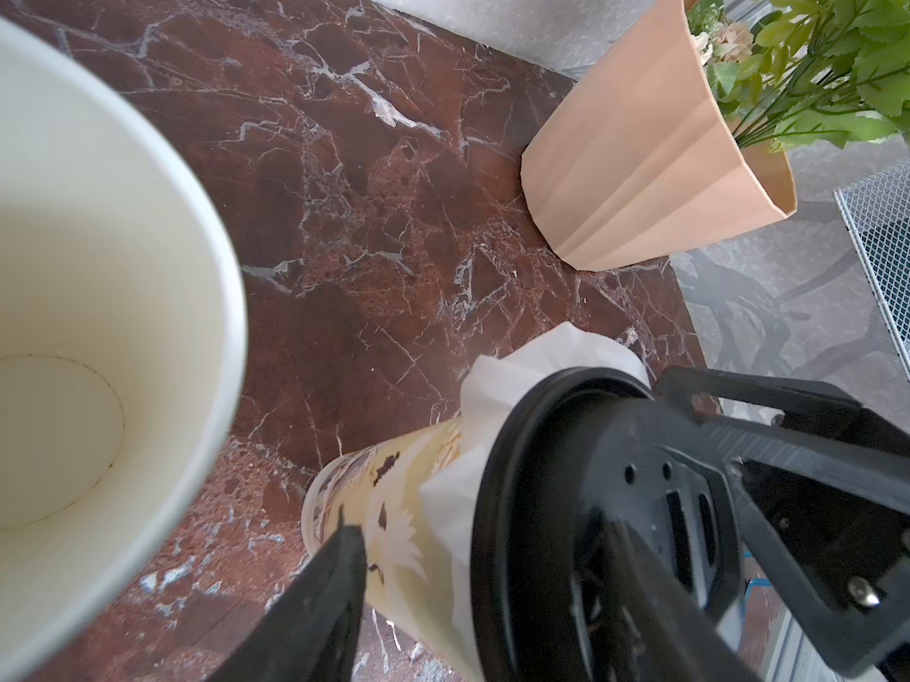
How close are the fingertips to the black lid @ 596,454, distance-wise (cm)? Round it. ~3cm
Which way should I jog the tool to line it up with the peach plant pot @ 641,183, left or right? right
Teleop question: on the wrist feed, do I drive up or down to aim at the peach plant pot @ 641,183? up
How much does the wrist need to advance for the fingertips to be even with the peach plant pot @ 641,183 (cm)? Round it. ~27cm
